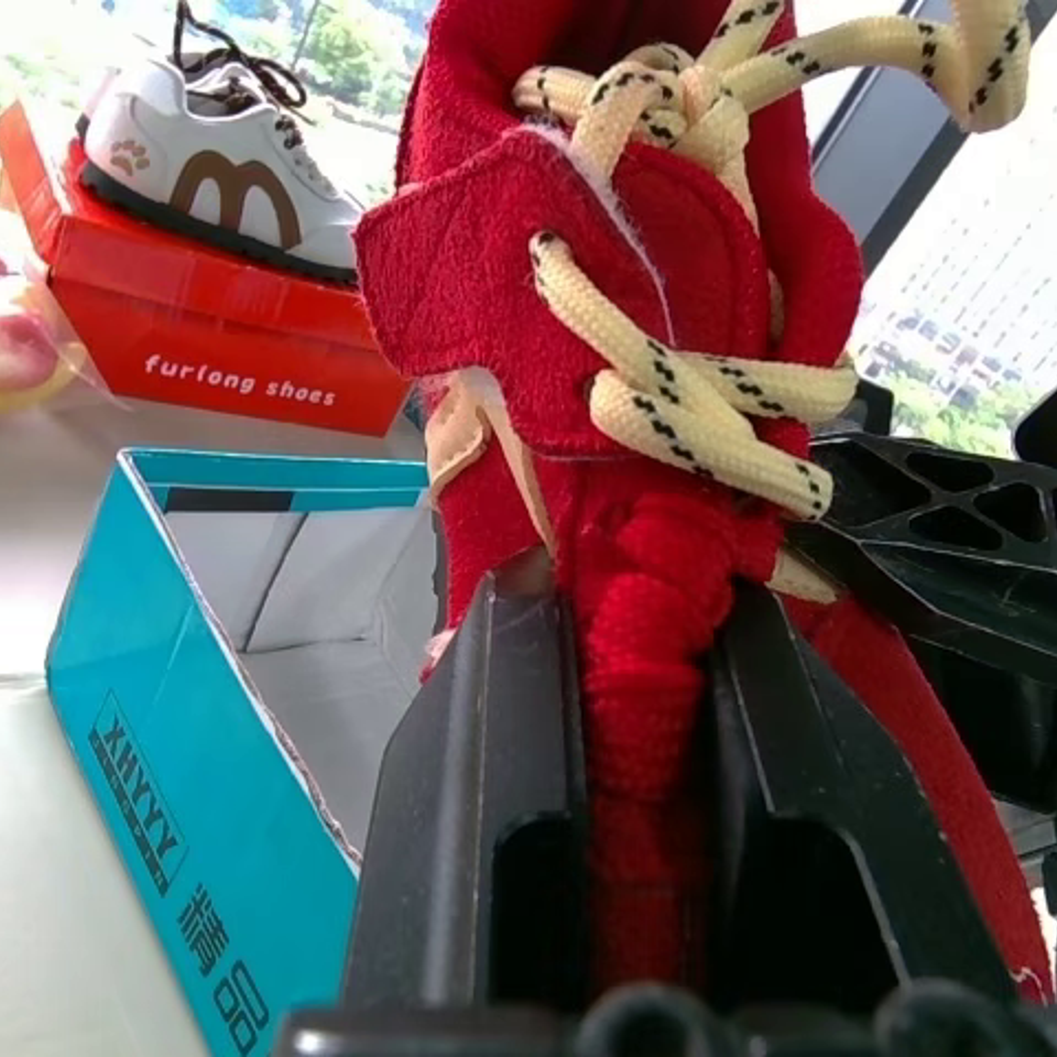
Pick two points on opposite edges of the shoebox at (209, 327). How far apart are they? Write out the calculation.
Physical size ~ 22.0 cm
Endpoints: (27, 226), (387, 426)
Size in pixels = sqrt((387 - 27)**2 + (426 - 226)**2) = 412 px
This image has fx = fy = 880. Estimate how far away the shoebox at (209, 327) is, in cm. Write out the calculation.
Distance = focal length * physical size / size in pixels = 880 * 22.0 / 412 = 47.0 cm
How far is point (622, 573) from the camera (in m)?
0.076
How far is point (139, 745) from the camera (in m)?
0.257
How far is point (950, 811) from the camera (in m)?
0.083
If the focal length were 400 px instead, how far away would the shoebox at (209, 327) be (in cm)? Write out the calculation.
Distance = focal length * physical size / size in pixels = 400 * 22.0 / 412 = 21.4 cm
